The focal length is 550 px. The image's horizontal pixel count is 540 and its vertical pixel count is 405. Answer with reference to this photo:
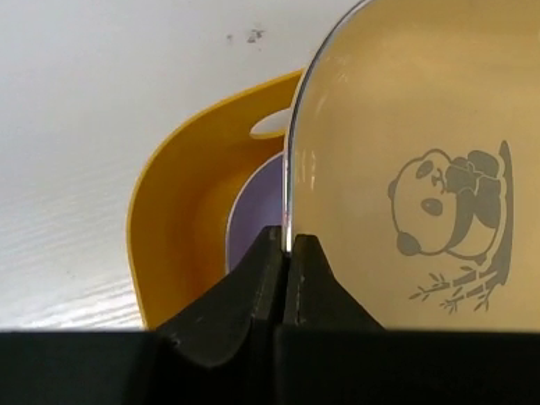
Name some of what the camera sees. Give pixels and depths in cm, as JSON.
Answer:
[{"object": "plate", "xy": [522, 203], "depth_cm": 17.9}]

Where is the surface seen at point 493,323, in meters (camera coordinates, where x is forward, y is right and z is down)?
(0.179, 0.075, 0.041)

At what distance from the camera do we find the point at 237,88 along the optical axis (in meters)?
0.34

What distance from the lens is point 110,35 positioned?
337 mm

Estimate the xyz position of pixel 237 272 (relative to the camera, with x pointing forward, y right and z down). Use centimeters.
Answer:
(11.0, -0.6, 1.4)

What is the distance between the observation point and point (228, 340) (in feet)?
0.25

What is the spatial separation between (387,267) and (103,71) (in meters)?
0.24

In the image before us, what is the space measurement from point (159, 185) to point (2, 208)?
146 mm

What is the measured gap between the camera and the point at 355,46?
0.16 m

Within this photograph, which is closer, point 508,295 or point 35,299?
point 508,295

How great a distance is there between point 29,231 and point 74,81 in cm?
9.2

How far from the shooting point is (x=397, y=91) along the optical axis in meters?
0.17

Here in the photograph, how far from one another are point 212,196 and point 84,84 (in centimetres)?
10.7

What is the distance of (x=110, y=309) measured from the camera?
12.79 inches

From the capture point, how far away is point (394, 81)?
0.17 metres

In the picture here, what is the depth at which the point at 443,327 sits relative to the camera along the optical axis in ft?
0.57

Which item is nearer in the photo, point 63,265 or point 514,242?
point 514,242

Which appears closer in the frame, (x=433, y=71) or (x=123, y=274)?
(x=433, y=71)
